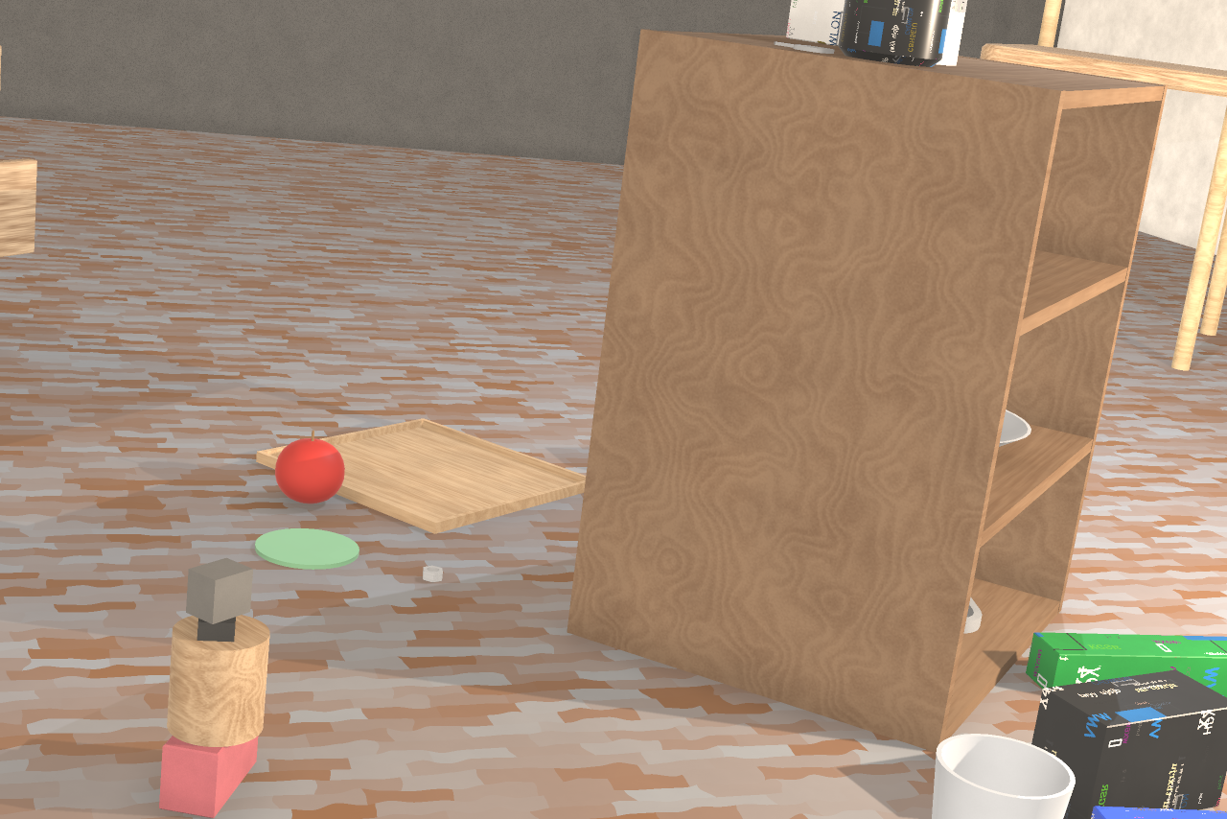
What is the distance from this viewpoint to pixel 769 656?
4.241 feet

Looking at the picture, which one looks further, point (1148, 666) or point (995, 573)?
point (995, 573)

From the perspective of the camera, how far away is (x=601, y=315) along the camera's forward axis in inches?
101.47

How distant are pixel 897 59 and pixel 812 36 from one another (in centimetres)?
21.9

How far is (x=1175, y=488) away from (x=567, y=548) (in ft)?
2.771

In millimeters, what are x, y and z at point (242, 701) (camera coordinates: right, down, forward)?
(-224, 176, 1026)

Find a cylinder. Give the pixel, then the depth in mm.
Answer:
(218, 684), 1016 mm

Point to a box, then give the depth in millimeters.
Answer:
[1137,741], 1148 millimeters

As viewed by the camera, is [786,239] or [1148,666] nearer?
[786,239]

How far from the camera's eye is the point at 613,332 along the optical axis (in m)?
1.307

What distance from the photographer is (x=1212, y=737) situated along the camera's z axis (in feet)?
3.891

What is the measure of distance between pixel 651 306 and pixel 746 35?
255mm

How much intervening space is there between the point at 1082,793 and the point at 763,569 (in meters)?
0.280

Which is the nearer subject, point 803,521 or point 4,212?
point 803,521

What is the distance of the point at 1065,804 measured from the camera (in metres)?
0.956

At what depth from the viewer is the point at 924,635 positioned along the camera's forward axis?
48.43 inches

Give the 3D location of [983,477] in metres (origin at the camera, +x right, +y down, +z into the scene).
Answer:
(0.259, 0.047, 1.189)

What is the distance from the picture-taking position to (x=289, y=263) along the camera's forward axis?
2.675 m

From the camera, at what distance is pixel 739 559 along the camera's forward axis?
4.232ft
